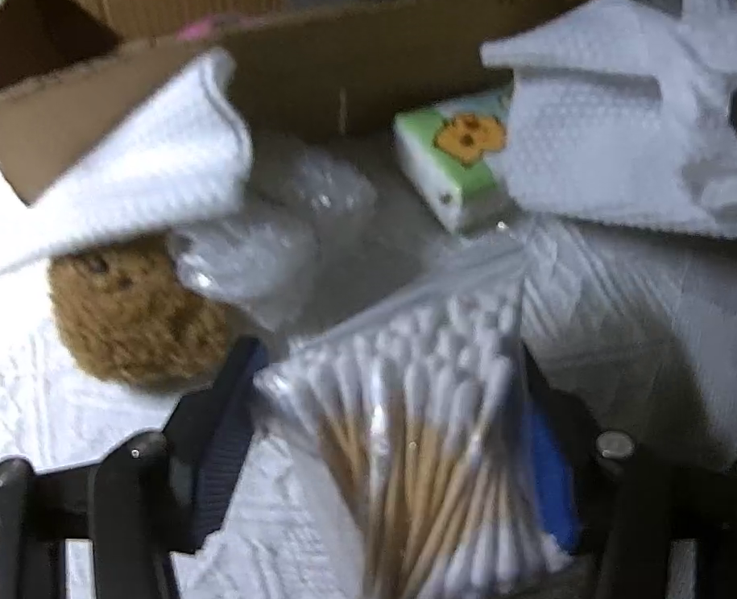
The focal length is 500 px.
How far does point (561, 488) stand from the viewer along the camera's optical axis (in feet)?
0.249

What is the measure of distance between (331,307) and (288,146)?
2.21 inches

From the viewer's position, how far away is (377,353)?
104 millimetres

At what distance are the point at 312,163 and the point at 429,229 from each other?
55mm

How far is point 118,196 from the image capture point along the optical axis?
0.136m

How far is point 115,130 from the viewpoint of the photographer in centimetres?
15.4

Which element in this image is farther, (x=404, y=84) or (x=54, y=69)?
(x=54, y=69)

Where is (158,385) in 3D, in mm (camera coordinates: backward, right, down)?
(-153, -69, 30)

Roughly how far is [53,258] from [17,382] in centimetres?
5.2

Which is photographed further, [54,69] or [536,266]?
[54,69]

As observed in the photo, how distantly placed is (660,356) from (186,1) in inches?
11.30

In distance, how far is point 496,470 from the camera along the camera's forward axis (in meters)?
0.096

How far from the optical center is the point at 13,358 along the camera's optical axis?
0.151m

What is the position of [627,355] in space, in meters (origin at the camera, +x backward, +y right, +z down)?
(-0.163, 0.094, 0.023)

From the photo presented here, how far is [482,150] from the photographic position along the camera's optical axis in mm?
171

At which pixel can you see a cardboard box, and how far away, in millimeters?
[300, 69], 155 millimeters

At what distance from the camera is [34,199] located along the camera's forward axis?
0.173m

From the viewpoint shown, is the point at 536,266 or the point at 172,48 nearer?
the point at 172,48
